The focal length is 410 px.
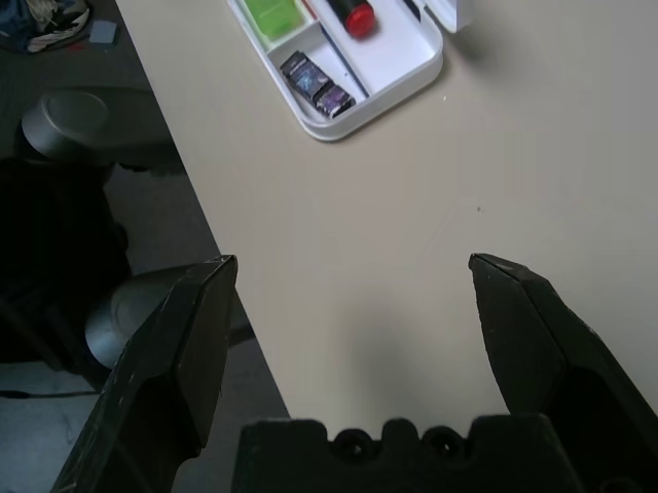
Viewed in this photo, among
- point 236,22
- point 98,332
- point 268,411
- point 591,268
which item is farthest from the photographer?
point 268,411

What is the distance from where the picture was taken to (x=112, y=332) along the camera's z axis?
1.162 feet

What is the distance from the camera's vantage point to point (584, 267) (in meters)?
0.180

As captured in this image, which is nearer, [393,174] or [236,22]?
[393,174]

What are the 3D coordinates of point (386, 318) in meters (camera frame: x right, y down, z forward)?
(0.031, 0.036, 0.201)

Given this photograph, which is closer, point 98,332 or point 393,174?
point 393,174

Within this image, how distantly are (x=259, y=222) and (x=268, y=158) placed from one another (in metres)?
0.039

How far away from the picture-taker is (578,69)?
0.198 m

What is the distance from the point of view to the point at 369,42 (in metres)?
0.233

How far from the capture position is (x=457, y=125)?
0.692ft

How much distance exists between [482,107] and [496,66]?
2.4cm

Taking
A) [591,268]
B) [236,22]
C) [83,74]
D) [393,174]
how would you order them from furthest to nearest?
[83,74] → [236,22] → [393,174] → [591,268]

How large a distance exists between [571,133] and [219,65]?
0.208 meters

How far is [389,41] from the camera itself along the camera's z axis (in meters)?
0.230

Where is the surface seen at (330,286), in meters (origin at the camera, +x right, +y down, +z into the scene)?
(0.004, 0.021, 0.213)

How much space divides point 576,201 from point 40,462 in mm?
1402

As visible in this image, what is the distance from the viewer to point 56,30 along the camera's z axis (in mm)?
1337

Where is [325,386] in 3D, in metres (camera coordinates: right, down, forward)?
(0.001, 0.071, 0.202)

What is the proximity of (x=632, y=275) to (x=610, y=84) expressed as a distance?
3.64 inches

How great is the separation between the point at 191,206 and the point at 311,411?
38.92 inches

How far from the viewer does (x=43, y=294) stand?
1.176 feet

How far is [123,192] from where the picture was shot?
3.847 ft

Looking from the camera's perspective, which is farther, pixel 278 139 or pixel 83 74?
pixel 83 74
